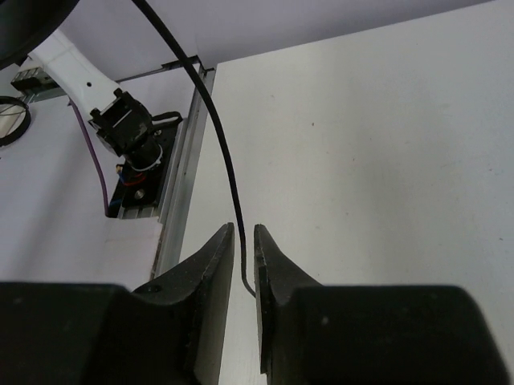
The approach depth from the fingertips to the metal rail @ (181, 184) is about 11.5 inches.
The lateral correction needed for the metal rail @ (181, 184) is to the left.
